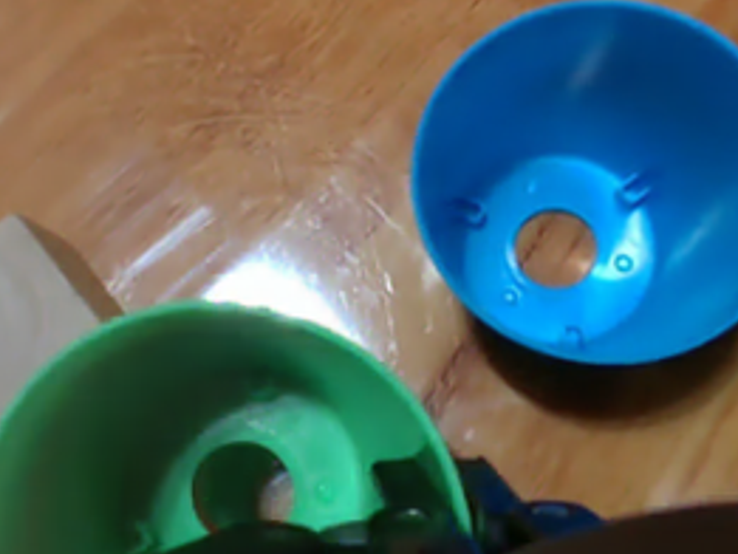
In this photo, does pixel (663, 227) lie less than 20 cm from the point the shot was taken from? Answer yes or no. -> No.
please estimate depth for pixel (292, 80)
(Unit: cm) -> 36.9 cm.
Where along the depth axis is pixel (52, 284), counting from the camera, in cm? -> 31.0 cm.
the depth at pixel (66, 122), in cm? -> 37.0 cm.
